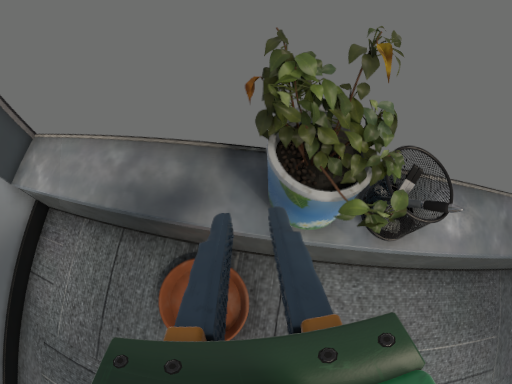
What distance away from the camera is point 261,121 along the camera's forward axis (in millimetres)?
198

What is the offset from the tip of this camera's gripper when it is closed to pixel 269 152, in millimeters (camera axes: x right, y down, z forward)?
(16, -56, 58)

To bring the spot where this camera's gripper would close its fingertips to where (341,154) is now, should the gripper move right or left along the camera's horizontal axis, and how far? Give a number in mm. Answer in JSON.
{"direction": "right", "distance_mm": 75}

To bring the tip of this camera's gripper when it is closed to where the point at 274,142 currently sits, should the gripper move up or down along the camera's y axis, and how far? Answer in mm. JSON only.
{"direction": "up", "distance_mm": 66}

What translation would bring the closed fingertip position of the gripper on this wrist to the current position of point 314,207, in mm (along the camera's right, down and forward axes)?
(58, -5, 61)

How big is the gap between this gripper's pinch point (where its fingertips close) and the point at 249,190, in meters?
0.163

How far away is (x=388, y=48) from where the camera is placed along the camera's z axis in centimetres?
10.9

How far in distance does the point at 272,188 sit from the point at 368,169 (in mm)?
100

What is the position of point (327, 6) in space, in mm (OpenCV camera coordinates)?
(56, -146, 154)

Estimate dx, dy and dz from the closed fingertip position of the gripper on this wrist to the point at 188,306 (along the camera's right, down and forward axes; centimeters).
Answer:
(-2.1, 2.2, -8.5)

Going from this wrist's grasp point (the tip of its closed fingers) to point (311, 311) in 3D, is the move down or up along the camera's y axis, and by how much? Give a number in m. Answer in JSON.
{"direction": "down", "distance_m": 0.019}

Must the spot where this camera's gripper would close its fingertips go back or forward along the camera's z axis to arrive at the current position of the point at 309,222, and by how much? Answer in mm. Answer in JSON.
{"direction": "forward", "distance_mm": 105}

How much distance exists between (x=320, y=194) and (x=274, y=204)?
0.304 feet

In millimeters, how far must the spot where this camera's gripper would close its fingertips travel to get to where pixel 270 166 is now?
79

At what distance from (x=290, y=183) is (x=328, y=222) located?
4.07 inches

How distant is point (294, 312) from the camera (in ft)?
0.249

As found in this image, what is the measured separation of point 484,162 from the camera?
26.6cm

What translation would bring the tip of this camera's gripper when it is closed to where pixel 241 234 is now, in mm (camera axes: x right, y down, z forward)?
(-15, 34, 146)

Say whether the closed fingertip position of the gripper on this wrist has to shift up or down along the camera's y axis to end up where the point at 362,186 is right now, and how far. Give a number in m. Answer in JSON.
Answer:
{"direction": "up", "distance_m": 0.025}

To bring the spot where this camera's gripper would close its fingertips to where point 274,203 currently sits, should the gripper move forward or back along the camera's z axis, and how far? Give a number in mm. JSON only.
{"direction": "forward", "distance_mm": 122}
